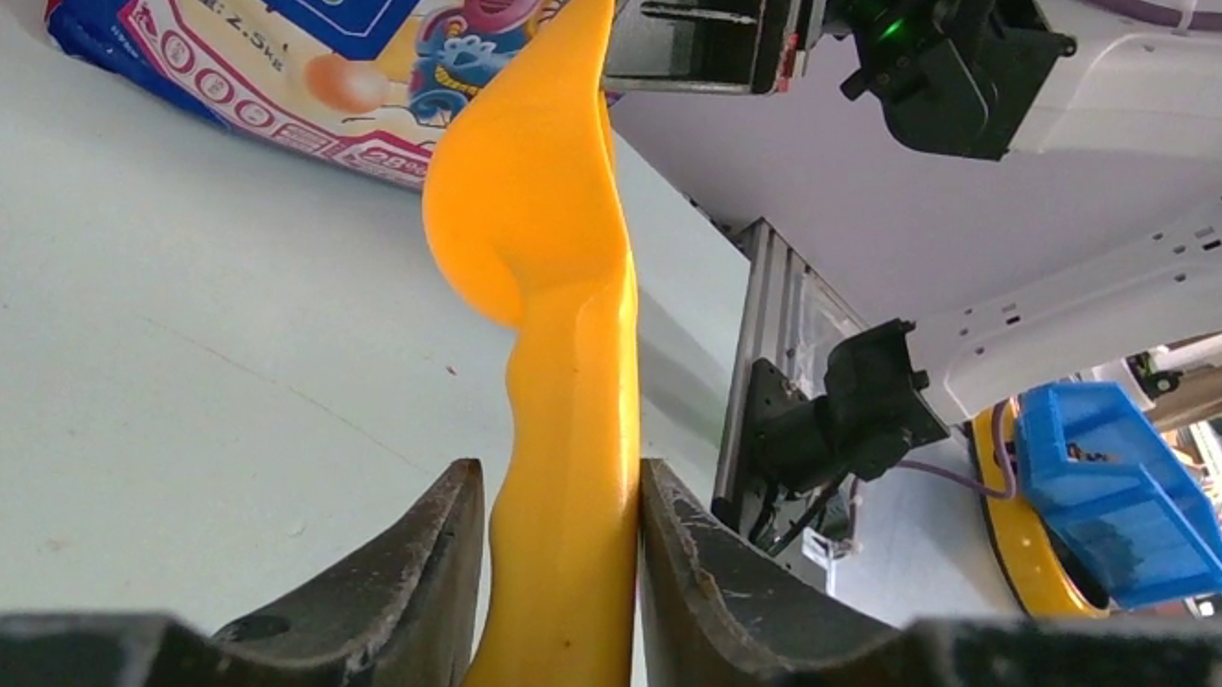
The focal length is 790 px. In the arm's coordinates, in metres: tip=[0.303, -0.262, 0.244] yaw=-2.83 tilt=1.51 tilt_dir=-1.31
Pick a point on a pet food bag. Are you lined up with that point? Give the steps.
Pet food bag: at (321, 37)
Spot straight below the gripper: (559, 470)
Offset right in the picture: about -0.046 m
Offset up in the picture: about 0.243 m
Picture right, in the arm's axes = (cos(yaw), sin(yaw)) = (cos(-2.83), sin(-2.83)) = (-0.952, -0.307)
Picture up, in the arm's axes = (-sin(yaw), cos(yaw)) = (0.307, -0.952)
Move = offset right * picture right + offset up * picture up = -0.046 * (-0.952, -0.307) + 0.243 * (0.307, -0.952) = (0.118, -0.217) m
New position = tip + move = (0.303, -0.262) + (0.118, -0.217) = (0.421, -0.479) m
Distance to move = sqrt(0.118^2 + (-0.217)^2) = 0.247 m
Lined up (within 0.02 m)? 0.247 >= 0.02, so no
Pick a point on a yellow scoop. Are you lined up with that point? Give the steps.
Yellow scoop: at (520, 209)
Spot straight below the gripper: (559, 470)
Offset right in the picture: about -0.021 m
Offset up in the picture: about 0.046 m
Picture right, in the arm's axes = (cos(yaw), sin(yaw)) = (cos(-2.83), sin(-2.83)) = (-0.952, -0.307)
Picture up, in the arm's axes = (-sin(yaw), cos(yaw)) = (0.307, -0.952)
Move = offset right * picture right + offset up * picture up = -0.021 * (-0.952, -0.307) + 0.046 * (0.307, -0.952) = (0.034, -0.037) m
New position = tip + move = (0.303, -0.262) + (0.034, -0.037) = (0.337, -0.299) m
Distance to move = sqrt(0.034^2 + (-0.037)^2) = 0.050 m
Lined up (within 0.02 m)? 0.050 >= 0.02, so no
